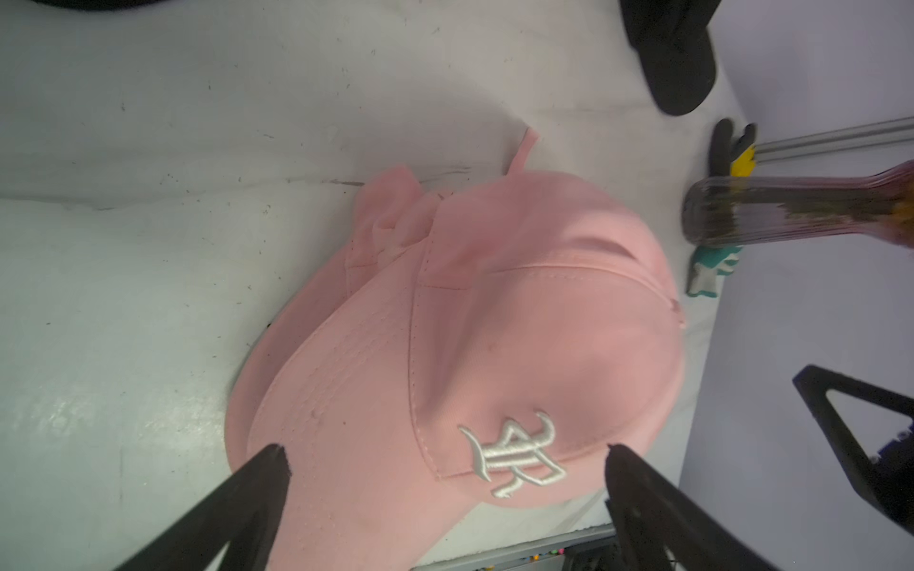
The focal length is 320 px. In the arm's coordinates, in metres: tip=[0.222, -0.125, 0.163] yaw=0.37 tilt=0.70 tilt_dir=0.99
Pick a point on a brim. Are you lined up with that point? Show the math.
Brim: at (369, 510)
Going straight down, the gripper lands at: (360, 377)
Offset right in the image ~ 0.000 m
Offset up in the image ~ -0.063 m
Image right, in the arm's axes = (cos(yaw), sin(yaw)) = (cos(0.37), sin(0.37)) = (0.932, 0.362)
Image up, in the arm's axes = (-sin(yaw), cos(yaw)) = (-0.362, 0.932)
Move = offset right * image right + offset up * image up = 0.000 * (0.932, 0.362) + (-0.063) * (-0.362, 0.932) = (0.023, -0.059) m
New position = tip + move = (0.222, -0.125) + (0.023, -0.059) = (0.245, -0.184) m
Length of the move = sqrt(0.023**2 + (-0.059)**2) = 0.063 m
Lined up (within 0.02 m)? 0.063 >= 0.02, so no
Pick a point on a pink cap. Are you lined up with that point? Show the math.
Pink cap: at (455, 272)
Going straight down, the gripper lands at: (360, 377)
Offset right in the image ~ 0.042 m
Offset up in the image ~ 0.049 m
Image right, in the arm's axes = (cos(yaw), sin(yaw)) = (cos(0.37), sin(0.37)) = (0.932, 0.362)
Image up, in the arm's axes = (-sin(yaw), cos(yaw)) = (-0.362, 0.932)
Move = offset right * image right + offset up * image up = 0.042 * (0.932, 0.362) + 0.049 * (-0.362, 0.932) = (0.021, 0.061) m
New position = tip + move = (0.222, -0.125) + (0.021, 0.061) = (0.243, -0.064) m
Length of the move = sqrt(0.021**2 + 0.061**2) = 0.065 m
Lined up (within 0.02 m)? 0.065 >= 0.02, so no
